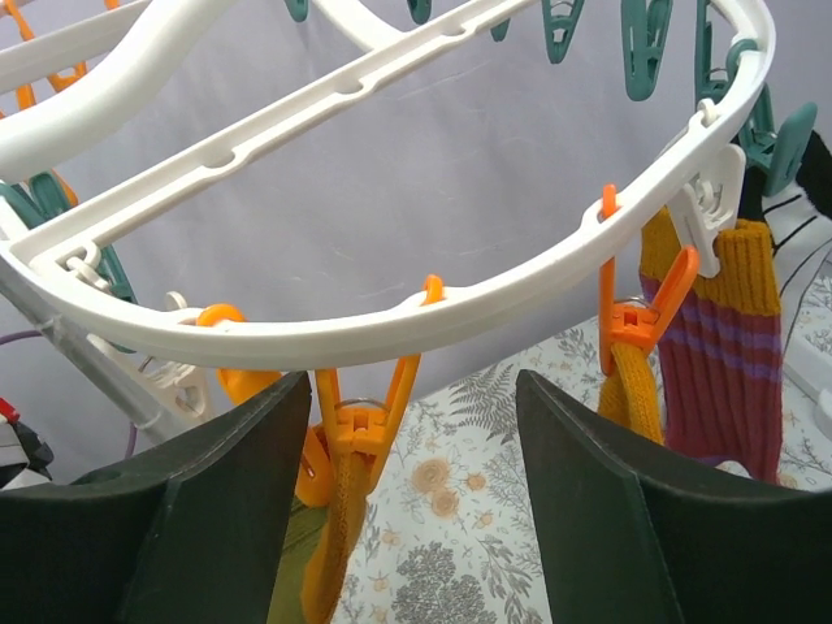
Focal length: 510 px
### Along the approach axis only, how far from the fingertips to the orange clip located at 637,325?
28 millimeters

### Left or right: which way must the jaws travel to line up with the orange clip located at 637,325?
right

